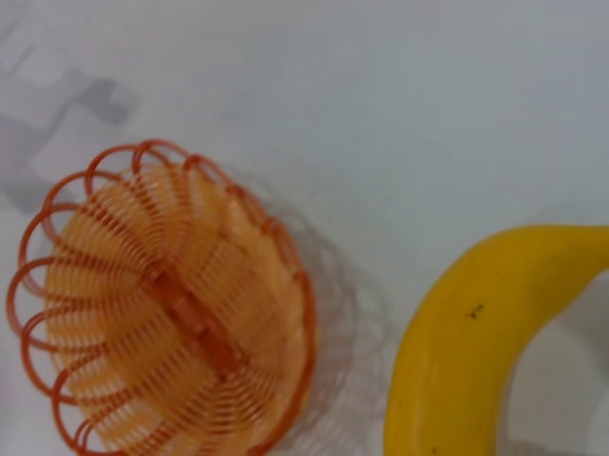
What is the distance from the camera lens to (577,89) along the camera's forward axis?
10.72 inches

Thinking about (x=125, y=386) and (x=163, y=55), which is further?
(x=163, y=55)

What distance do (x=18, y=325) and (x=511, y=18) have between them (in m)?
0.314

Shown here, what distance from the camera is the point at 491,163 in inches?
10.68

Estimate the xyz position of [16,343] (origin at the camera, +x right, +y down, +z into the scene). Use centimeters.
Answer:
(-16.4, 6.4, 32.5)

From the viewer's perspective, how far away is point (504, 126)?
0.908 ft

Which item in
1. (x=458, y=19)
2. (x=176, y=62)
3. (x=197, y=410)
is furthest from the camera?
(x=176, y=62)

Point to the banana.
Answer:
[458,371]

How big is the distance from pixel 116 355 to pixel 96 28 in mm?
267

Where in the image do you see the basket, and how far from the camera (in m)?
(161, 305), 0.293 m

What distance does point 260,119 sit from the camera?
0.334m

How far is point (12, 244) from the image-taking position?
361mm

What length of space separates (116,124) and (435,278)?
0.234 metres

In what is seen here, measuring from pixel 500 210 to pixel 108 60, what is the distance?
29.2 centimetres

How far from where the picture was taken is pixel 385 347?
0.251 m

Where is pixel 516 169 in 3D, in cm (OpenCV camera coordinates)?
(9.4, -2.7, 26.6)

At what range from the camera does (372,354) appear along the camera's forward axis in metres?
0.252

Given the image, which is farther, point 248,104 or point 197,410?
point 248,104

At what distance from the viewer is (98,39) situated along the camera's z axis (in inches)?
16.65
